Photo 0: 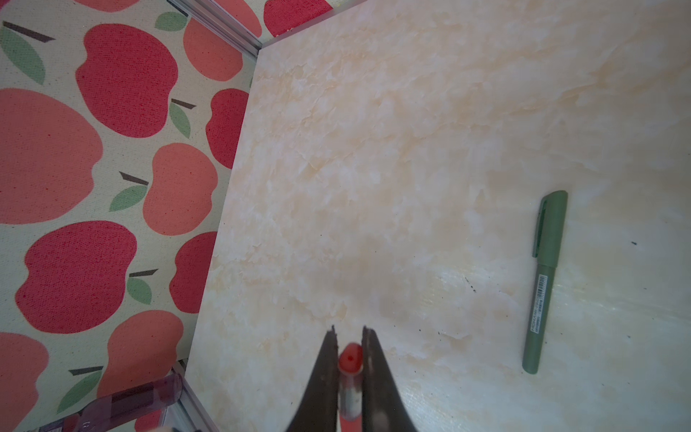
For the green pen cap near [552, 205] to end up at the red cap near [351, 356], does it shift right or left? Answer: left
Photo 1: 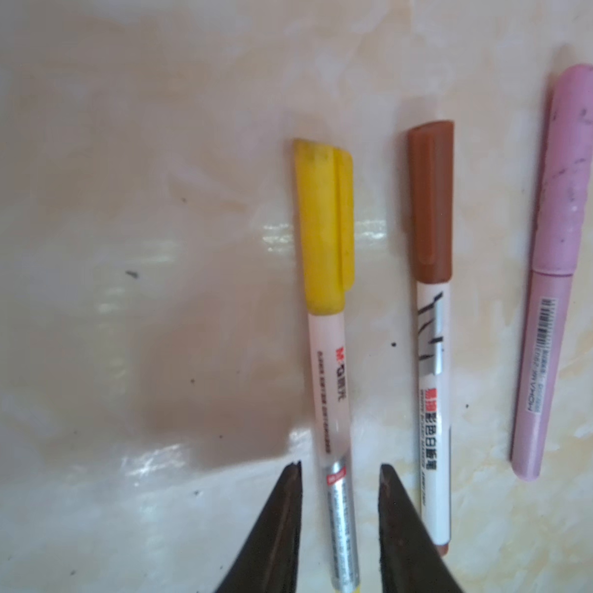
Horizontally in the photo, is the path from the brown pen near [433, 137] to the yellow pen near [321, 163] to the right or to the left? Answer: left
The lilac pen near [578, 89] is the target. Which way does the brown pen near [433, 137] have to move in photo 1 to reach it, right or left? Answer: right
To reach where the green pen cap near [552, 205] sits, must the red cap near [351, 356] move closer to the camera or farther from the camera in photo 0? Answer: farther
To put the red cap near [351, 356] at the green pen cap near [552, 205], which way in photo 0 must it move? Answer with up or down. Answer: up
